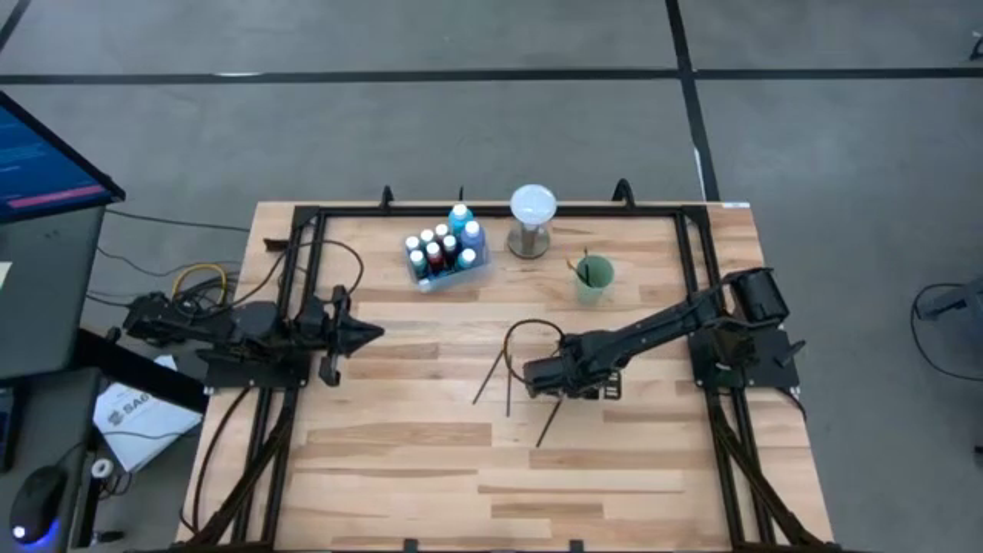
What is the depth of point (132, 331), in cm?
90.4
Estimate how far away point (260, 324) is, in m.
0.772
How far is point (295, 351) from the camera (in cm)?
85.4
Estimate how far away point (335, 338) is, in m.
0.840
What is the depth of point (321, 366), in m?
0.800
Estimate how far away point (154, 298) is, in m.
0.887
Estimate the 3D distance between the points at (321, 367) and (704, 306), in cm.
59.3
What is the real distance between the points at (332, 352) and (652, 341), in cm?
52.5
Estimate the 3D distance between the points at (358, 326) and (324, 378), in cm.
10.8
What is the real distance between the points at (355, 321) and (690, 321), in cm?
54.9
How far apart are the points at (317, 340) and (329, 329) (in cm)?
4.8
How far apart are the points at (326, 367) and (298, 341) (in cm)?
8.0
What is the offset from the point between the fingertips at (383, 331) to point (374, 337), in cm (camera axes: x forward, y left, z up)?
-0.2, 1.6, -1.1
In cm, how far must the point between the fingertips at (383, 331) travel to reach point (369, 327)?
2.5
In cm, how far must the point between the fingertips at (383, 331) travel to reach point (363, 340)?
3.8
